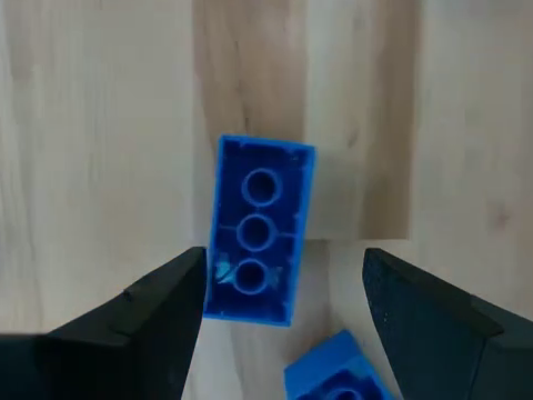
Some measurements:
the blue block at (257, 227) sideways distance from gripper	1.1 centimeters left
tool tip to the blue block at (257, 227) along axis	1.4 centimeters
